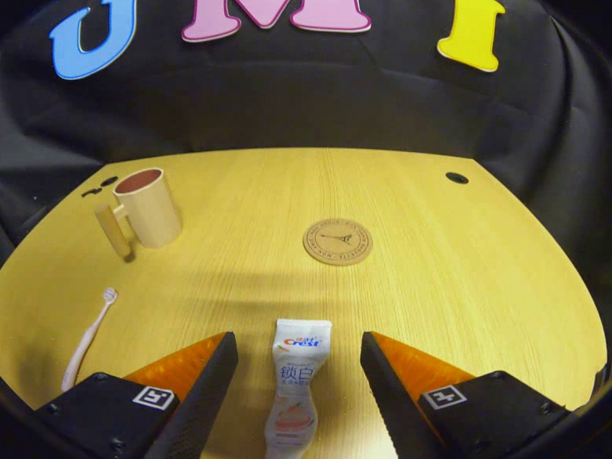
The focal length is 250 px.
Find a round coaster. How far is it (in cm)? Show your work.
Pixel: (338, 242)
Opposite edges: (302, 242), (371, 242)
Size in pixels = 371 − 302 = 69 px
Actual size ≈ 9.3 cm
Depth = focal length × actual size ÷ size in pixels = 250 × 9.3 ÷ 69 = 33.7 cm
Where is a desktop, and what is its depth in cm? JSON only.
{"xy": [454, 292], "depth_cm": 24.4}
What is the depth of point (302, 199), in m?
0.413
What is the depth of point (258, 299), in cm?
26.2
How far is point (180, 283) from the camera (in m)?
0.279
